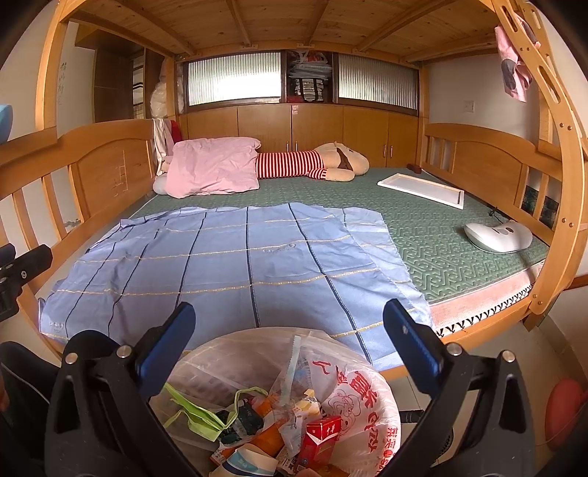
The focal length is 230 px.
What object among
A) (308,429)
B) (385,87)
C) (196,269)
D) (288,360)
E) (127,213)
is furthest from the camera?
(385,87)

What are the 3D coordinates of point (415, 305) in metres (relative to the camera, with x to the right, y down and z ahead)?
(0.249, 0.135, 0.392)

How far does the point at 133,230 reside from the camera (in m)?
0.727

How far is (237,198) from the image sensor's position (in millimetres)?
1003

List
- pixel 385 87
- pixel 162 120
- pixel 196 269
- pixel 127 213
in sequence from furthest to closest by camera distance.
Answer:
1. pixel 385 87
2. pixel 162 120
3. pixel 127 213
4. pixel 196 269

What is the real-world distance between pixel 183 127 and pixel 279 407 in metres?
1.752

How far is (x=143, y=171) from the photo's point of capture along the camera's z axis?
1.025 meters

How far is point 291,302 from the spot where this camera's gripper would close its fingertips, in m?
0.314

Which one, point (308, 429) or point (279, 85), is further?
point (279, 85)

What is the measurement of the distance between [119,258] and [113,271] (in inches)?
3.08

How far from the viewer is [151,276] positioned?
1.612ft

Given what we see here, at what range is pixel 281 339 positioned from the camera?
0.272 m

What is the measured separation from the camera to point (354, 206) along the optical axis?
2.905ft

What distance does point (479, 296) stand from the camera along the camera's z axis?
0.396 m

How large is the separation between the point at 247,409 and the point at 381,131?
183.2 cm

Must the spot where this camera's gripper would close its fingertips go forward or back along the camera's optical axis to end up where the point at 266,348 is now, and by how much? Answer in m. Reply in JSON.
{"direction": "forward", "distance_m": 0.149}

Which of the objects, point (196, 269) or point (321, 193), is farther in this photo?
point (321, 193)

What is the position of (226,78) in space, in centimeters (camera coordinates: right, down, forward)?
(-47.8, -118.9, 131.9)

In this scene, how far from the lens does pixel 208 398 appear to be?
25.4 centimetres

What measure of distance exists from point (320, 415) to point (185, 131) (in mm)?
1773

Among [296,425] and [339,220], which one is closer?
[296,425]

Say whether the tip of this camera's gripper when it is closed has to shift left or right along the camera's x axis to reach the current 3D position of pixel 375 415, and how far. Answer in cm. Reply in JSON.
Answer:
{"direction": "right", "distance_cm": 8.9}

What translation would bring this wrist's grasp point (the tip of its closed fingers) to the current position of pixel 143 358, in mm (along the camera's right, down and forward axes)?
(-53, 6, -70)

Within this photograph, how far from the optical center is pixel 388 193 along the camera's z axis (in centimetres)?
104.3

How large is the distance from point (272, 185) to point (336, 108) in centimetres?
83.9

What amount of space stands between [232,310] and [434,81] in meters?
1.998

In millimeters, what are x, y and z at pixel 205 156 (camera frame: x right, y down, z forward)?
(-468, -448, 1116)
